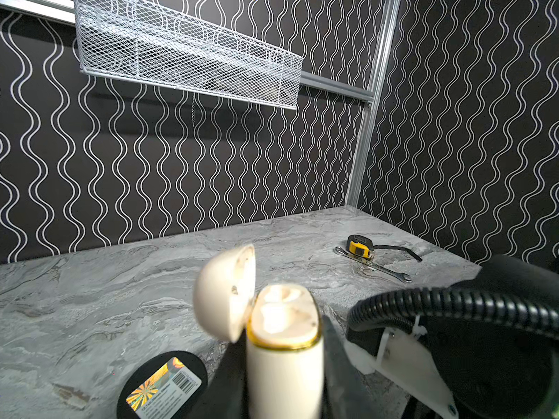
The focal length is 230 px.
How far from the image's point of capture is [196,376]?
0.269 meters

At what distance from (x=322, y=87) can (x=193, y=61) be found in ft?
1.483

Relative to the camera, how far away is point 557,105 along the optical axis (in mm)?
493

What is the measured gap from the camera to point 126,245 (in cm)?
51.3

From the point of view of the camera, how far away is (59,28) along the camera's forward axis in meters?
0.390

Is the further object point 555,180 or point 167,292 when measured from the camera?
point 555,180

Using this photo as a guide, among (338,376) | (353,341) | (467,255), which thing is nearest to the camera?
(338,376)

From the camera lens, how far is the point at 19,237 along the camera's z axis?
1.485 feet

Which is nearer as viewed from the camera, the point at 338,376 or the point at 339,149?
the point at 338,376

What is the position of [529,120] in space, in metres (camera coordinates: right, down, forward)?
(0.604, -0.201, 0.534)

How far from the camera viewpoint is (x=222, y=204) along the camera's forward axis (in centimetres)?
67.6

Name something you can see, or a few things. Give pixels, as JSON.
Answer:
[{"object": "upright cream charging case", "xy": [284, 319]}]

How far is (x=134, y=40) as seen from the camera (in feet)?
1.138

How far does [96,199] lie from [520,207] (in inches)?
38.92

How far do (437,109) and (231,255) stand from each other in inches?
34.02

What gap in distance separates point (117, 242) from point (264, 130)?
45.4 cm

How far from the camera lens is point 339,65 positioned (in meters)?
0.767

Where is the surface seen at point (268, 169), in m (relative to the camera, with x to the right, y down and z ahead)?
(-0.033, -0.120, 0.732)
